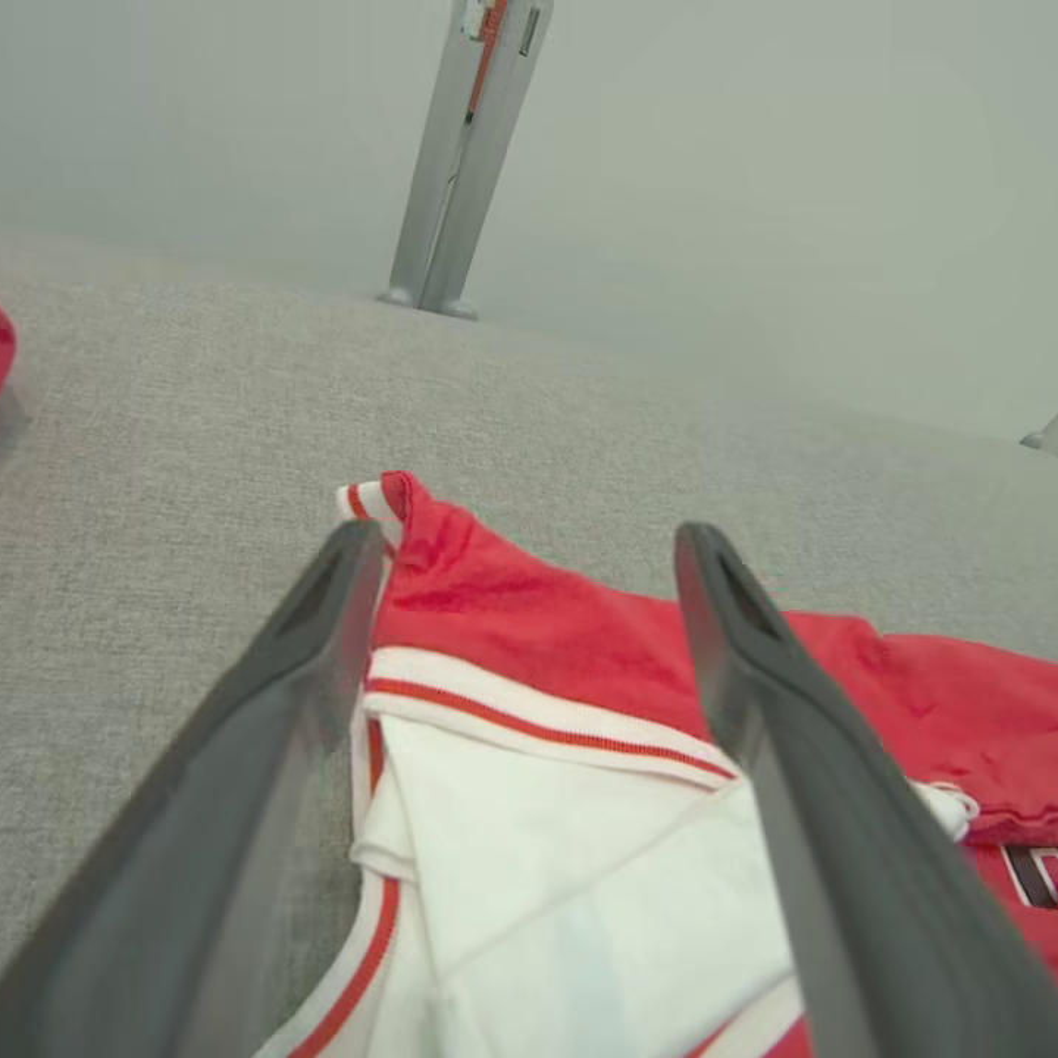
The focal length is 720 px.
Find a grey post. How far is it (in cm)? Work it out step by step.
Location: (465, 147)
Opposite edges: (421, 139), (504, 159)
Size in the image = √((504 − 421)² + (159 − 139)²) = 85 px
Real size ≈ 7.5 cm
Depth = focal length × real size / size in the image = 720 × 7.5 / 85 = 63.5 cm
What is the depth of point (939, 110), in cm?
70.6
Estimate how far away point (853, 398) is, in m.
0.952
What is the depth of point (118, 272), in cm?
32.3
